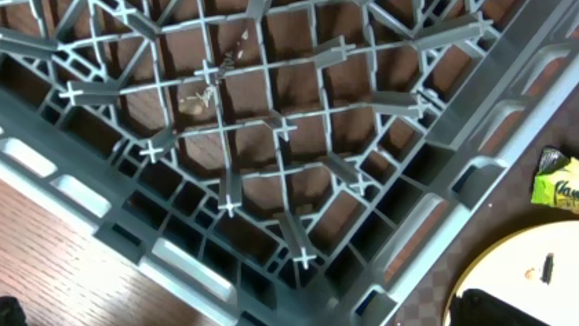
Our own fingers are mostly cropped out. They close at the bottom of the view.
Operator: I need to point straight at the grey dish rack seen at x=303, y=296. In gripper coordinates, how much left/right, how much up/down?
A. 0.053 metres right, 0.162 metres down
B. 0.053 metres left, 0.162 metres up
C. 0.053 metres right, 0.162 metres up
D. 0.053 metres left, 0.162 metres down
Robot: A
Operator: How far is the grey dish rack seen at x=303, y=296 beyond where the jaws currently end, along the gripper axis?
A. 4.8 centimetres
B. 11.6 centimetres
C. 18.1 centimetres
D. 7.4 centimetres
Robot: C
